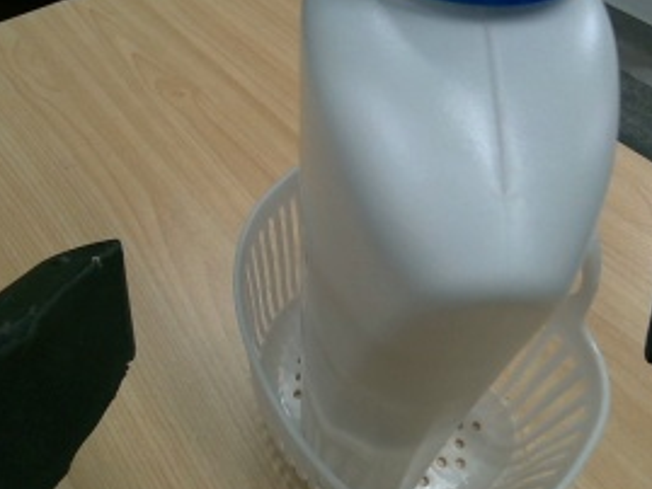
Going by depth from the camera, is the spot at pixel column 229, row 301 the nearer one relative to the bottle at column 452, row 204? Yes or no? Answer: No
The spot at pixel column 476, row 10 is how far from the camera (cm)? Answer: 7.2 cm
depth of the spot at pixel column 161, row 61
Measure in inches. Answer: 15.4 in
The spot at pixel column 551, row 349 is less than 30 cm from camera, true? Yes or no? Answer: Yes
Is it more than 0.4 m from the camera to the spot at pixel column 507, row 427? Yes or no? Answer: No
